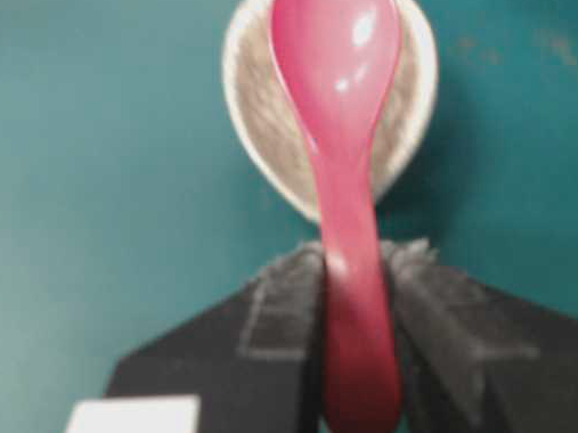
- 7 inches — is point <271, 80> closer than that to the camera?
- No.
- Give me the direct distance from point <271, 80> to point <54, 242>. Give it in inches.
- roughly 3.3 inches
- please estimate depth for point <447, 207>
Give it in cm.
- Around 22.5 centimeters.
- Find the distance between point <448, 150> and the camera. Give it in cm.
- Its depth is about 23.6 centimeters.
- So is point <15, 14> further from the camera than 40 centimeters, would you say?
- No.
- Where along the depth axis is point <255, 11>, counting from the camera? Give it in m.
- 0.232 meters.
